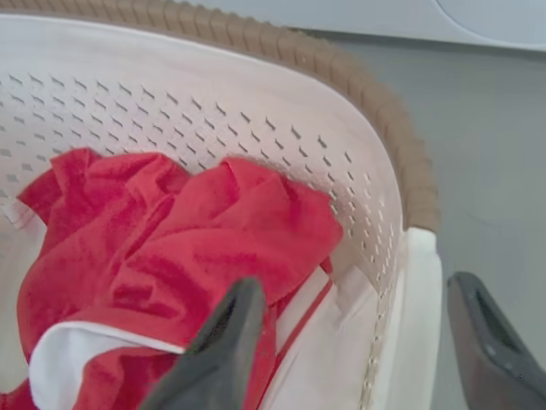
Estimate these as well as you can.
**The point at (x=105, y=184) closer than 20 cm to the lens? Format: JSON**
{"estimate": false}

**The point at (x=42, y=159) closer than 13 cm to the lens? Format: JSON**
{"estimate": false}

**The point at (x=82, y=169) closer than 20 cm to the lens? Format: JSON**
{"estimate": false}

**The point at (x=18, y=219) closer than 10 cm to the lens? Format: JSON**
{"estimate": false}

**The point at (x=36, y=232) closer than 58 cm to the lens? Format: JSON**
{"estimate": true}

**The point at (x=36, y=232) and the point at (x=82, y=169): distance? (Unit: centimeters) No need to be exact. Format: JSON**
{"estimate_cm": 6}

